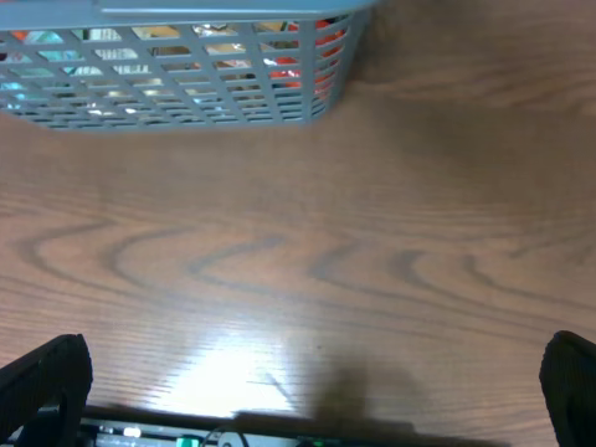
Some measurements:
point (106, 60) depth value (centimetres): 28.2
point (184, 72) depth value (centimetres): 30.4
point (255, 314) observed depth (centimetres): 45.3
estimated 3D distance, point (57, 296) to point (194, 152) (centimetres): 22.5
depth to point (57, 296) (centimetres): 47.2
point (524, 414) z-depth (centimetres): 41.7
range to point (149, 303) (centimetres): 46.4
